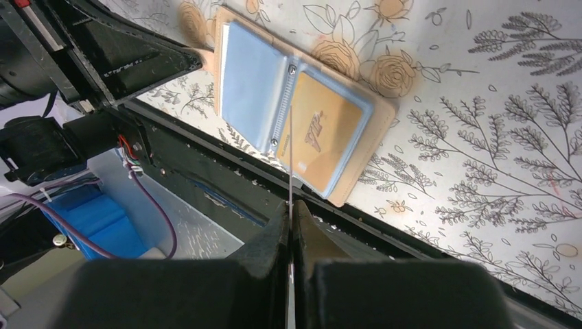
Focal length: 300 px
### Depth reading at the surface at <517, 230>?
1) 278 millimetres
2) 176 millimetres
2

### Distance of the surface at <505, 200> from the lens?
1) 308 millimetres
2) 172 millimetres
2

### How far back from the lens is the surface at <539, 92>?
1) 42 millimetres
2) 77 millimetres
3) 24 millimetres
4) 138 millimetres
4

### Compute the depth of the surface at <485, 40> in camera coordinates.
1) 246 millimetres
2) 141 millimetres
2

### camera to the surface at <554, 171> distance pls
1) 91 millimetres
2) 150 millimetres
2

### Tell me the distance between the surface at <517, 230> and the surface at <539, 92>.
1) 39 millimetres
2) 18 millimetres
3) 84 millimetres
3

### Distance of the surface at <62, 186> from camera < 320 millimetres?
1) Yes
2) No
2

